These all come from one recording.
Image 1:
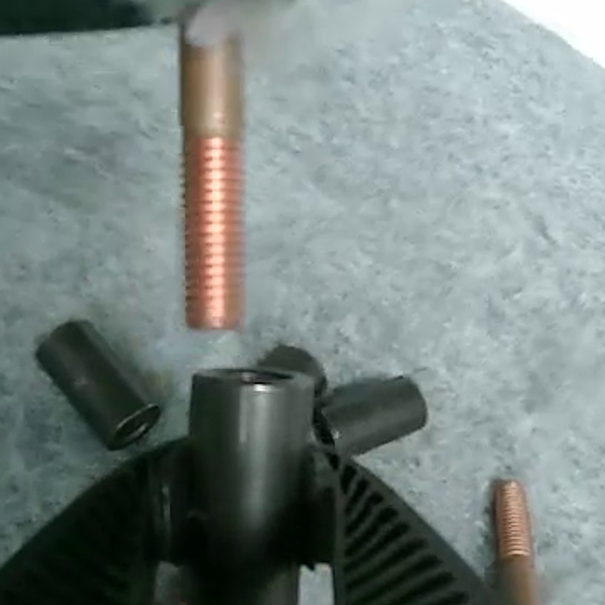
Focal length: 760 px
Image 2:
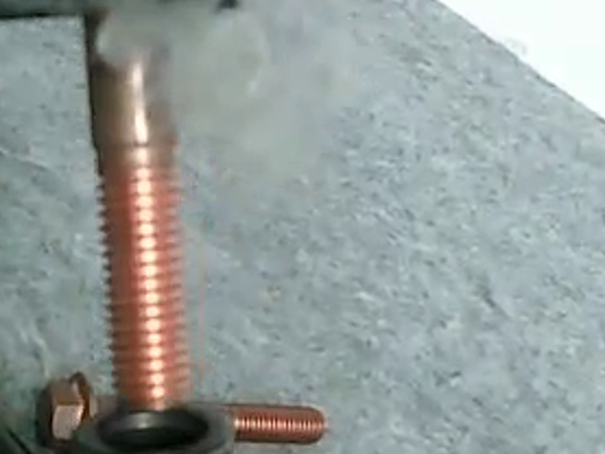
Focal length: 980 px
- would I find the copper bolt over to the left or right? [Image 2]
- left
